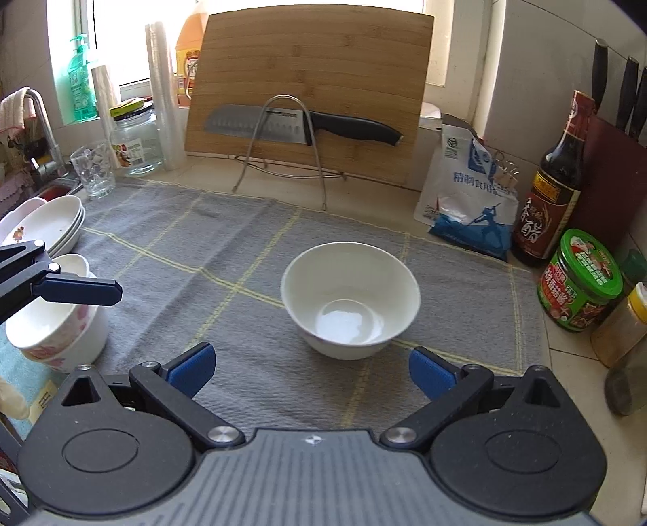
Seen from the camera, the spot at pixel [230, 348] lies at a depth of 254 mm.
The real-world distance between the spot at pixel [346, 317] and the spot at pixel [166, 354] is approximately 169 mm.
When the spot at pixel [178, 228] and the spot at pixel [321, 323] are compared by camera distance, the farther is the spot at pixel [178, 228].
